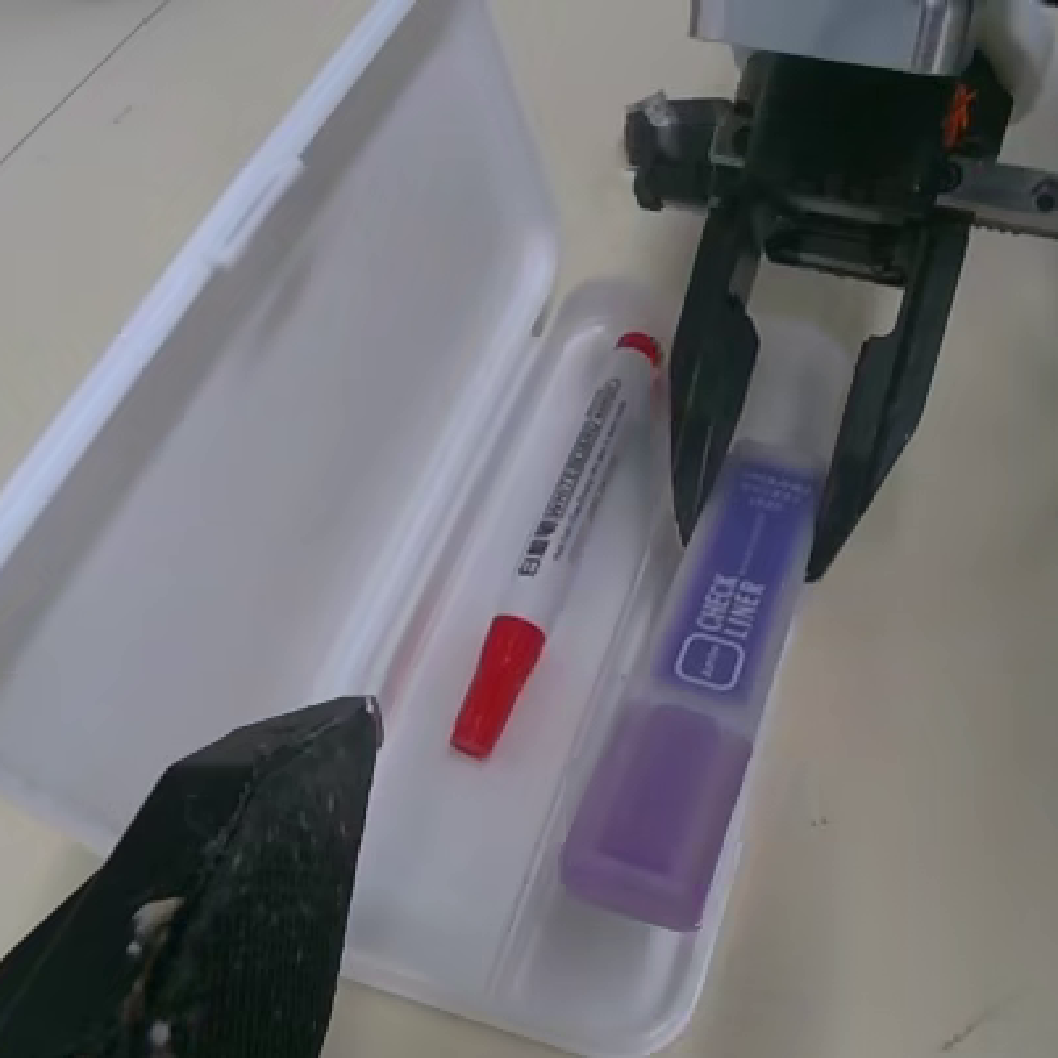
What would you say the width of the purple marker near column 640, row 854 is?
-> 26 millimetres
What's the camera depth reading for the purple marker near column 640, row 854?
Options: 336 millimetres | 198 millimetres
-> 198 millimetres
